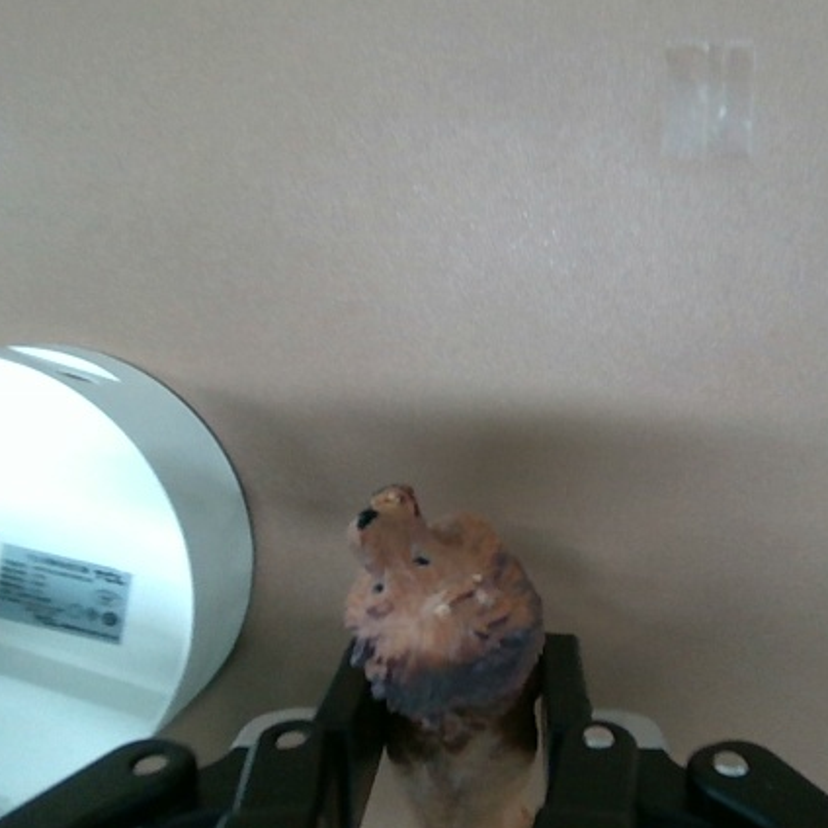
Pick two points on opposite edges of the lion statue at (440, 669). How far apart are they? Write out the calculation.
Physical span ~ 2.9 cm
Opposite edges: (360, 669), (536, 669)
Apparent span = 536 - 360 = 176 px
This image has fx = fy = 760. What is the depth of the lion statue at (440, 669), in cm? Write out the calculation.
Distance from the camera = focal length * physical span / apparent span = 760 * 2.9 / 176 = 12.5 cm
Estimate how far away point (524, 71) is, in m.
0.199
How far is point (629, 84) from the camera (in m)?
0.198
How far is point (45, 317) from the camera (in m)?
0.212
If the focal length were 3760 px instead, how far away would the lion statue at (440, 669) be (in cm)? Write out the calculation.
Distance from the camera = focal length * physical span / apparent span = 3760 * 2.9 / 176 = 62.0 cm
